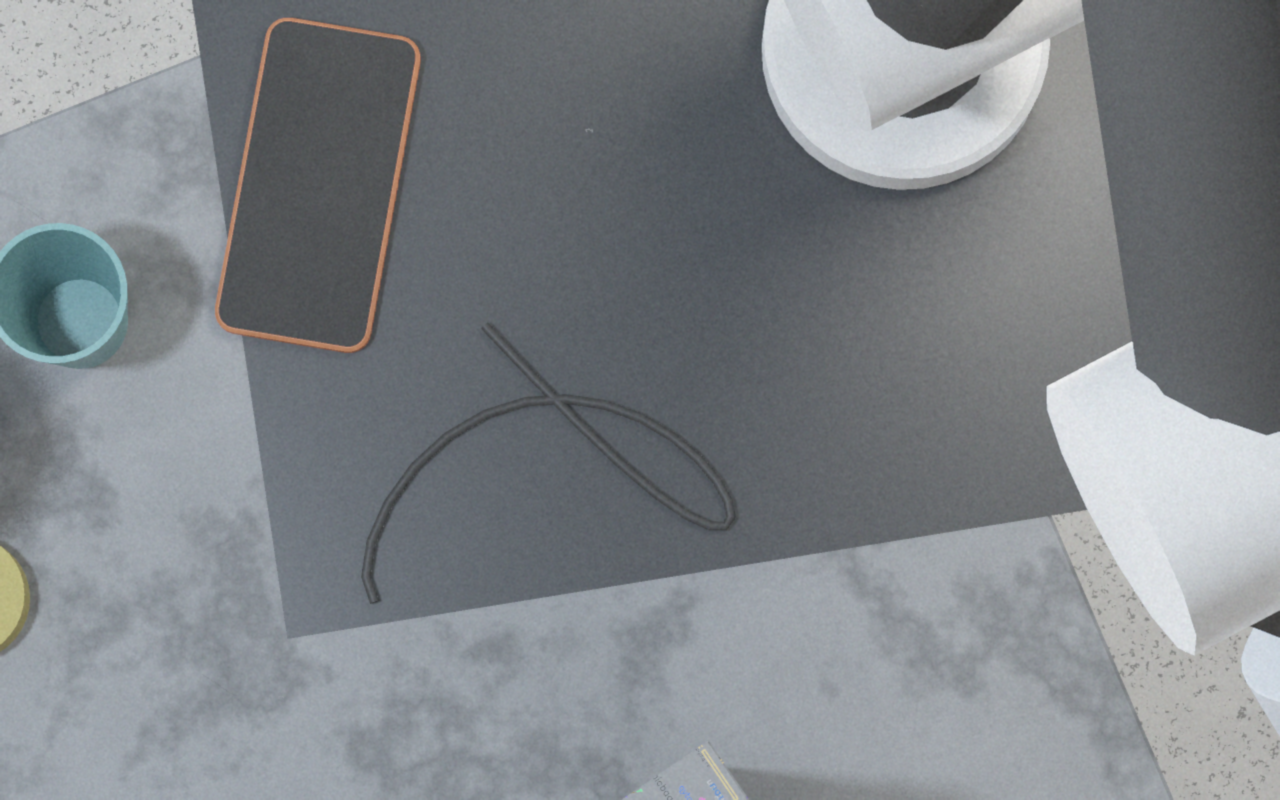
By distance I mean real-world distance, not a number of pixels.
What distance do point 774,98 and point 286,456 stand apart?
293 millimetres

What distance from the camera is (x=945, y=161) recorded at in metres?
1.924

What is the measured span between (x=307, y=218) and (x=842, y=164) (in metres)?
0.260

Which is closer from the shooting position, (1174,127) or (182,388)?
(1174,127)

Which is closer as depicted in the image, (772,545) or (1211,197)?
(1211,197)

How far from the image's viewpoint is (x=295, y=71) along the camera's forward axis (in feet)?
6.418

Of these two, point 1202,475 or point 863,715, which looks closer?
point 1202,475

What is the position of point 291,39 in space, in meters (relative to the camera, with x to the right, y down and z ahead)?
(-0.170, -0.176, 1.958)

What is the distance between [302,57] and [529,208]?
13.3 cm

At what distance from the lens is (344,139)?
1.951 metres

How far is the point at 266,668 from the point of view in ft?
6.311

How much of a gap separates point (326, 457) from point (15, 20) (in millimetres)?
817

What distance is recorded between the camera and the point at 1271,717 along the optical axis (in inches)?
58.48

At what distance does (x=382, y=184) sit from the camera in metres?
1.948

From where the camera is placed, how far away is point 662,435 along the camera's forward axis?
193.6cm

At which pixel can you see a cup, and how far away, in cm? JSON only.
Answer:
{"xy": [62, 296], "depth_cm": 194.4}

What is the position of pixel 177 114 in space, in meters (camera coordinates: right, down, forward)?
(-0.226, -0.139, 1.962)

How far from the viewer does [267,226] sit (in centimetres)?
194.5
